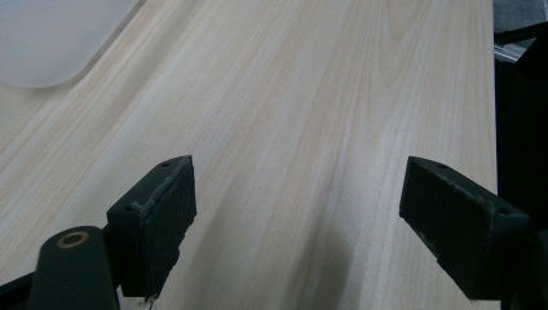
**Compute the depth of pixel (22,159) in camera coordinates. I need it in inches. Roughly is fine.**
5 inches

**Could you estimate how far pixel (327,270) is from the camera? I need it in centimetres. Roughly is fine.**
12 centimetres

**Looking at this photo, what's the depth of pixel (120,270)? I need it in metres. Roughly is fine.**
0.06 metres

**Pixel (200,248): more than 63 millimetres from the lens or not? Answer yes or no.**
yes

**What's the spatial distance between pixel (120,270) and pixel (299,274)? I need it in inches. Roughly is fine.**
3 inches

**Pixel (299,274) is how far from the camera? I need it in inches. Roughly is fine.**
5 inches

